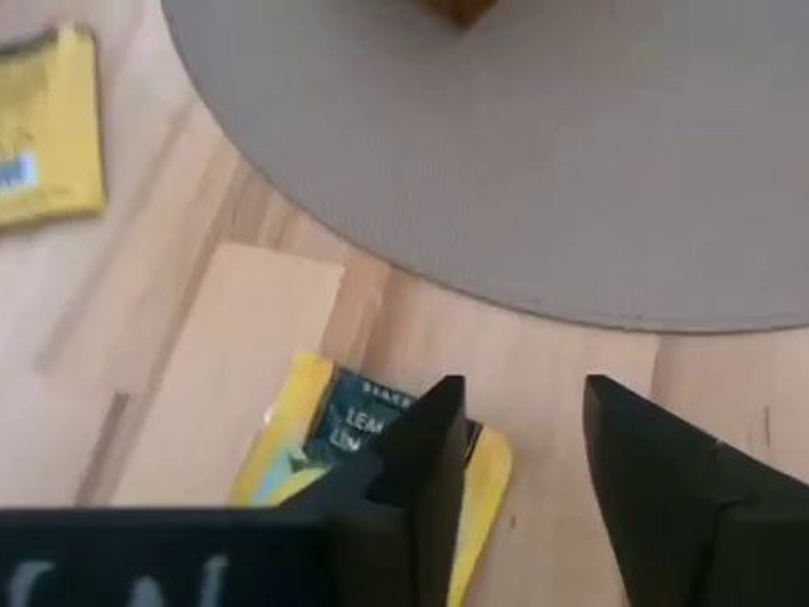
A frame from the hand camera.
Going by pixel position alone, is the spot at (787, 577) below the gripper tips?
Yes
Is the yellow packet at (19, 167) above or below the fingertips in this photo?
Above
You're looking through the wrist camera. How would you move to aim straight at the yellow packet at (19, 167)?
Left by 15.7 cm; up by 3.9 cm
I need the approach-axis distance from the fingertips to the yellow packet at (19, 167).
8.0 cm
